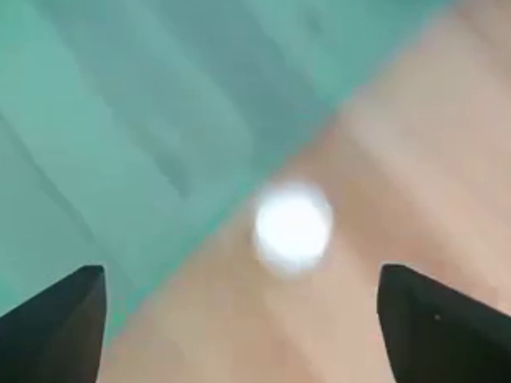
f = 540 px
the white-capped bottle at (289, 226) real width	3.8 centimetres
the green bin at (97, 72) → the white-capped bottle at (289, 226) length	12.2 centimetres
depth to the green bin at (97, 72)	27.2 centimetres
